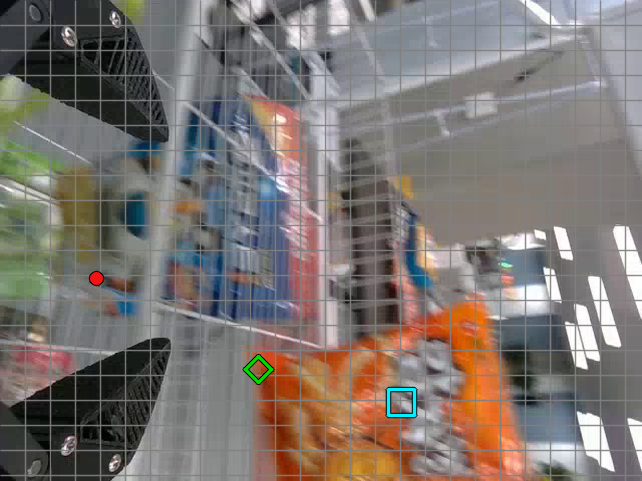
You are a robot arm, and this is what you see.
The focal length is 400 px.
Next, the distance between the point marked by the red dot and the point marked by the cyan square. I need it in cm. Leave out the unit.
34.5
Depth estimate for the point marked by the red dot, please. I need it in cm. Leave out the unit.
43.3
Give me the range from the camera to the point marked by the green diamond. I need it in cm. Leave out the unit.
33.7
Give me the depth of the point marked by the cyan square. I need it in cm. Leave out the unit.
32.0
